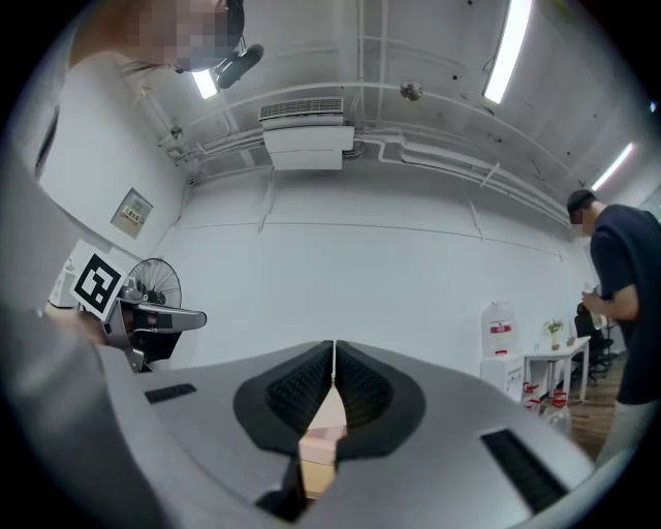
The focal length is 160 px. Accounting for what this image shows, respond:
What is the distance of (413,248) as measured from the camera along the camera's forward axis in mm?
1460

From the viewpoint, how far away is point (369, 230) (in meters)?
1.567

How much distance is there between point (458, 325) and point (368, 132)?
6.953 feet

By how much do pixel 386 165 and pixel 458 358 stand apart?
97.49 inches

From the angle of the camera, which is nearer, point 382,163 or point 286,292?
point 286,292

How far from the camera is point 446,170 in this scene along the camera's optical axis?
4.633ft

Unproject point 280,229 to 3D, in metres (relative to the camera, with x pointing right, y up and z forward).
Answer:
(-0.586, 0.380, 1.643)

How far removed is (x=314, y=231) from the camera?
5.250 feet

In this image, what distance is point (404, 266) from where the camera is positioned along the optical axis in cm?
139.4

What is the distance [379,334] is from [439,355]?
0.572m

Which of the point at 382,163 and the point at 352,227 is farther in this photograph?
the point at 382,163

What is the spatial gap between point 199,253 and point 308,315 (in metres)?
1.611

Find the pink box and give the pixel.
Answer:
(318, 439)

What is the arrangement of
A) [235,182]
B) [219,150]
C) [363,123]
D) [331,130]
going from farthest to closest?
[235,182]
[219,150]
[363,123]
[331,130]

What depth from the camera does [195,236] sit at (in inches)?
68.09

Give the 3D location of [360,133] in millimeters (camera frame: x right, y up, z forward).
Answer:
(291, 1398, 1370)

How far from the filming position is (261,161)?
2.023 m

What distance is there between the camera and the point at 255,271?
146.6 centimetres
